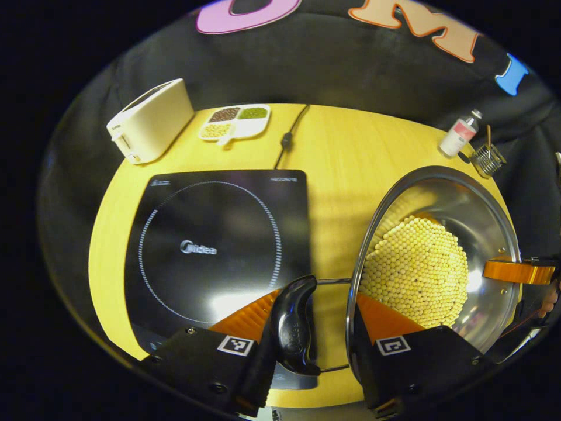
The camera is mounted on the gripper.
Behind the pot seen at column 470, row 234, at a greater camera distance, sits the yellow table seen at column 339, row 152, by 18.6 cm.
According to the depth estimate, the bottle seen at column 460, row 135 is 24.9 cm from the camera.
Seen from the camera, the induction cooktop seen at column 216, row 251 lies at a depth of 21.4 cm.
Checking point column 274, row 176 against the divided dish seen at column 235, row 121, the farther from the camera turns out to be the divided dish seen at column 235, row 121.
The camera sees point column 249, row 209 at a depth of 24.0 cm.
